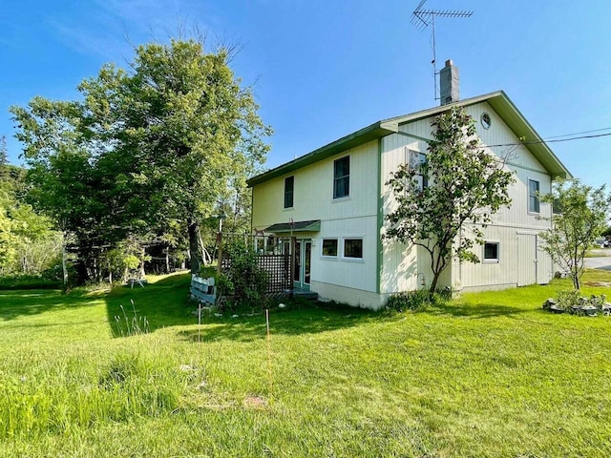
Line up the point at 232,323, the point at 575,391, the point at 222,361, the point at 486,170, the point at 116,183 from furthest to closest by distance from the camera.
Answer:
the point at 116,183 > the point at 486,170 > the point at 232,323 > the point at 222,361 > the point at 575,391

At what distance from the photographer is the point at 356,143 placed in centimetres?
1012

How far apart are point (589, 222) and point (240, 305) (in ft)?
37.0

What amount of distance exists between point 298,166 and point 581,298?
10.4 metres

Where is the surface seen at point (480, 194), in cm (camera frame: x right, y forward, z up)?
(520, 907, 104)

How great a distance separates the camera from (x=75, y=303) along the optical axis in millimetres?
12188

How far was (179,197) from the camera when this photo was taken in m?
13.0

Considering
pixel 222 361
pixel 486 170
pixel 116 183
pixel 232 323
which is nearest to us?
pixel 222 361

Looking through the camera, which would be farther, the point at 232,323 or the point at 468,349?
the point at 232,323

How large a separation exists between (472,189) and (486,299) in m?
4.05

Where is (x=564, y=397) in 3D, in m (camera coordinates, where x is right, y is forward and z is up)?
(3.25, 3.83, -2.11)

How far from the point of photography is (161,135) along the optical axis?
13.8m

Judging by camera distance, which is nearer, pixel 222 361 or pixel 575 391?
pixel 575 391

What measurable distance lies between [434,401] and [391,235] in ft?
19.2

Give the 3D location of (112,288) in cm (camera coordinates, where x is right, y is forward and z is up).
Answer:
(-980, 1548, -303)

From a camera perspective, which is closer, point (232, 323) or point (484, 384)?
point (484, 384)

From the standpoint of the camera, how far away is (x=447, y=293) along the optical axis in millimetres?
10367

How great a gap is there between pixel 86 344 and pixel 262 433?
535cm

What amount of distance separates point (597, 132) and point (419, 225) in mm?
6321

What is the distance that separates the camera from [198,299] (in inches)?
447

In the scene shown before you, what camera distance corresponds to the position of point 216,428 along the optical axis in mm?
2969

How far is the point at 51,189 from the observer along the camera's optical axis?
12812 mm

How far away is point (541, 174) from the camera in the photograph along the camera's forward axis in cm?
1412
